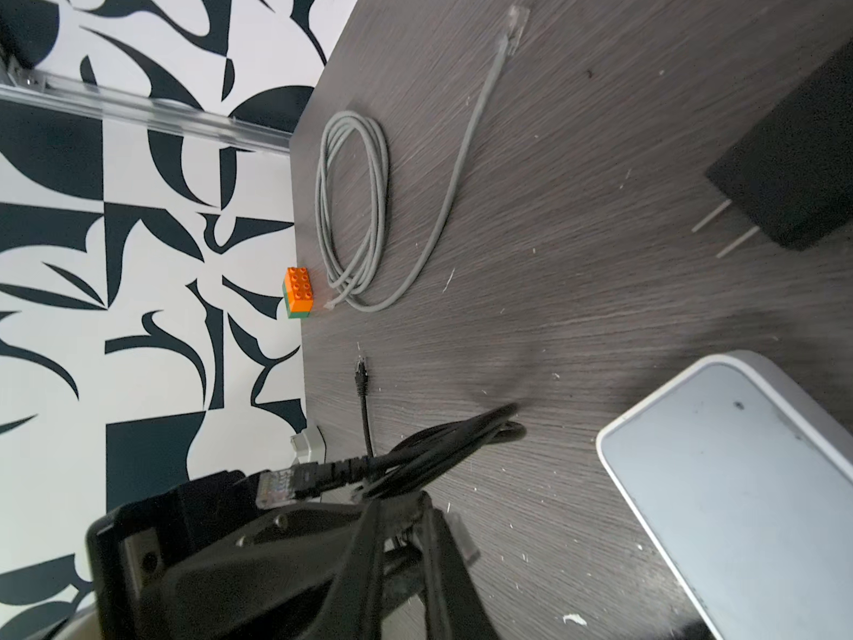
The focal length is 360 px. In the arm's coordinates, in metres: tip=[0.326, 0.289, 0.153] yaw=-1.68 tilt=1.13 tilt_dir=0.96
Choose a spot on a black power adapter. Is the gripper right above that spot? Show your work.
Black power adapter: pixel (837, 135)
Going straight down, the gripper lands at: (647, 447)
Error right in the image: about 0.051 m
Error up in the image: about 0.098 m
Image right, in the arm's axes = (cos(yaw), sin(yaw)) = (cos(-1.68), sin(-1.68)) = (-0.109, -0.994)
Image up, in the arm's axes = (-sin(yaw), cos(yaw)) = (0.994, -0.109)
Move = error right * image right + error up * image up = 0.051 * (-0.109, -0.994) + 0.098 * (0.994, -0.109) = (0.092, -0.061) m
Target = tip + move = (0.326, 0.289) + (0.092, -0.061) = (0.418, 0.228) m
Length of the move = sqrt(0.092^2 + (-0.061)^2) = 0.110 m
Lined up (within 0.02 m)? 0.110 >= 0.02, so no
